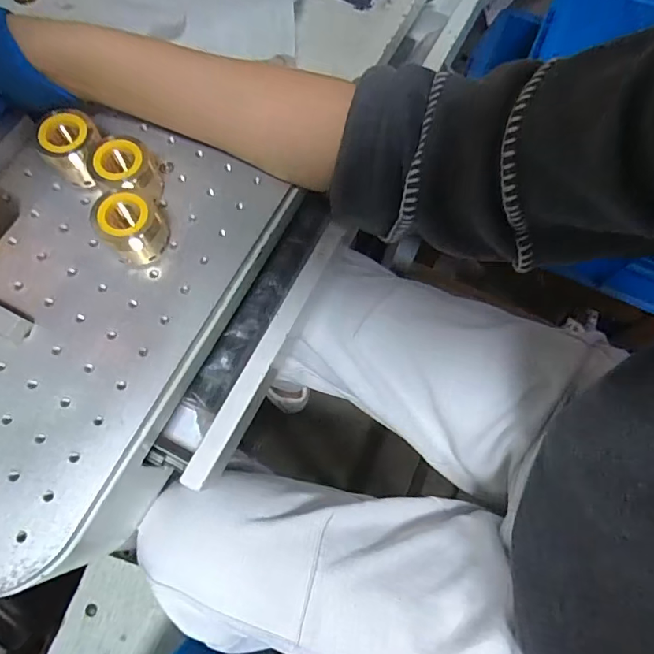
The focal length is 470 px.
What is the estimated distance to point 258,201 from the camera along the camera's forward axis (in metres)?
0.35

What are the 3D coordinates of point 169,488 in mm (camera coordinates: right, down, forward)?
(-132, 136, 391)

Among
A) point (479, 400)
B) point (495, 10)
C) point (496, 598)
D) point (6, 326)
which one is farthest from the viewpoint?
point (495, 10)

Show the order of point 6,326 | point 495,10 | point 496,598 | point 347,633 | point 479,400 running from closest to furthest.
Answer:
point 6,326 < point 347,633 < point 496,598 < point 479,400 < point 495,10

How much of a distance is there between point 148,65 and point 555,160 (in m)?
0.26

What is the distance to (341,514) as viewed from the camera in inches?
15.41

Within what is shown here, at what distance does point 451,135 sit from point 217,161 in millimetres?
174

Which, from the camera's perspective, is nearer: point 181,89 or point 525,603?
point 181,89

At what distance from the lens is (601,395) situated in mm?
306

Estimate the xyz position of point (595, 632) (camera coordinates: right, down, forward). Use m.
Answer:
(0.160, 0.182, 0.278)

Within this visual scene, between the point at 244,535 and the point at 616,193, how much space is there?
337mm

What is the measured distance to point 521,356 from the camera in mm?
455

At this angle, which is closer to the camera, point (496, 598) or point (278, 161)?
point (278, 161)

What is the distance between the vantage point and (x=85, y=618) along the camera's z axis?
0.52 metres

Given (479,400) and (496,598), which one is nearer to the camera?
(496,598)

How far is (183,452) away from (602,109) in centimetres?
35.8

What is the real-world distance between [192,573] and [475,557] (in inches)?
9.76

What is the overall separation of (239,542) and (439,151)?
315mm

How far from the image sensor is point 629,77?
22.7 cm

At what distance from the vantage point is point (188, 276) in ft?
1.07

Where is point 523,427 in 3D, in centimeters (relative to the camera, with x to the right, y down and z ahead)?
(19.2, 9.8, 45.4)

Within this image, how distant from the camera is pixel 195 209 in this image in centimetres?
34.1

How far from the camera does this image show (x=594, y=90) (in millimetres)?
238
